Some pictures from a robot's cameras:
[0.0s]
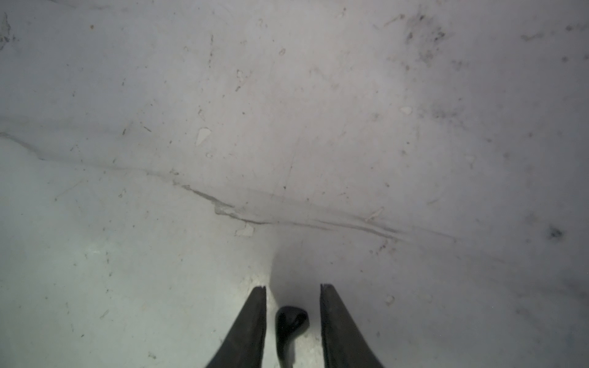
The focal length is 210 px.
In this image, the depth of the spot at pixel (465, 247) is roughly 9 cm.
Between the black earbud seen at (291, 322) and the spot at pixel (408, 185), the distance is 8 cm.
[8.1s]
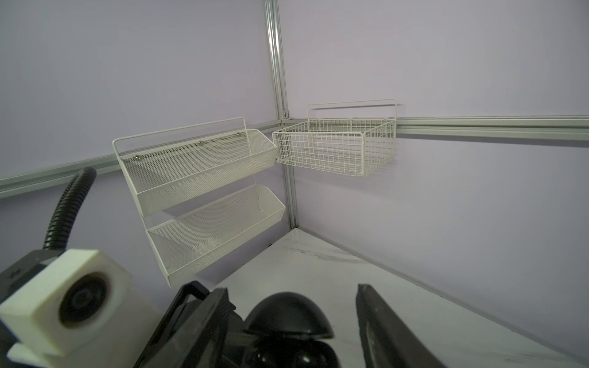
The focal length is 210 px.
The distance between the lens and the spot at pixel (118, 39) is 42 cm.
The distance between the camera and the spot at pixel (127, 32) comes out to 42 cm.
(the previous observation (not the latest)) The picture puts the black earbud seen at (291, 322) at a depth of 10 cm.
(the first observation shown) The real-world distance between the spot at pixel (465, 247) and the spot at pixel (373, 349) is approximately 6 cm.
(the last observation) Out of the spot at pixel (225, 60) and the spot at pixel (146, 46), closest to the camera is the spot at pixel (146, 46).
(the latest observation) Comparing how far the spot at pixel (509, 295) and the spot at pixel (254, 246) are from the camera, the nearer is the spot at pixel (509, 295).
